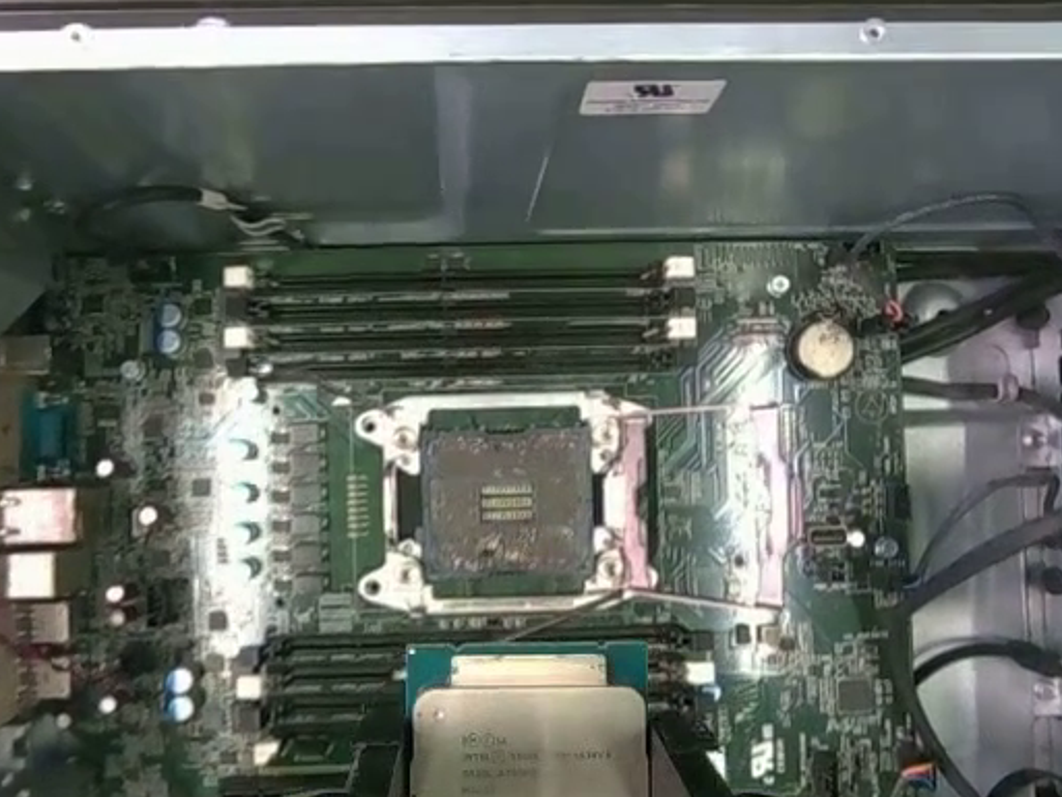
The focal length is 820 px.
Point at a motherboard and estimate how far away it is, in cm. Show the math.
Pixel: (332, 458)
Opposite edges: (69, 539), (905, 539)
Apparent size = 905 - 69 = 836 px
Physical size ~ 28.6 cm
Depth = focal length * physical size / apparent size = 820 * 28.6 / 836 = 28.1 cm
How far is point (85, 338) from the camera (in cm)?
28.8
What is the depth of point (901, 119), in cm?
19.2
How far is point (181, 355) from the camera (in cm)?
28.8
